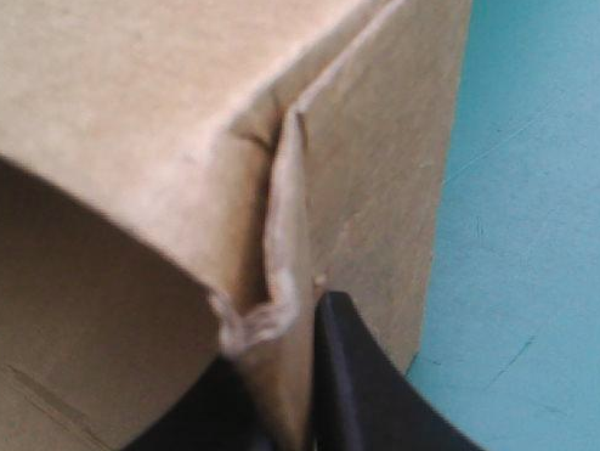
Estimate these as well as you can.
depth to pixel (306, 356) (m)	0.088
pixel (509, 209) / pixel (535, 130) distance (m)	0.045
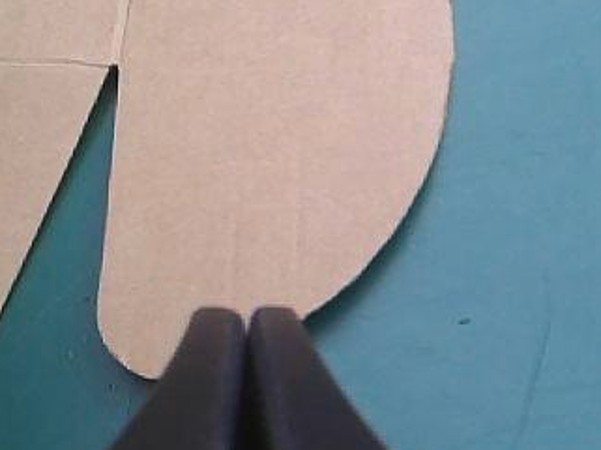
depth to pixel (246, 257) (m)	0.241
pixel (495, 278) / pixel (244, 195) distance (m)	0.067
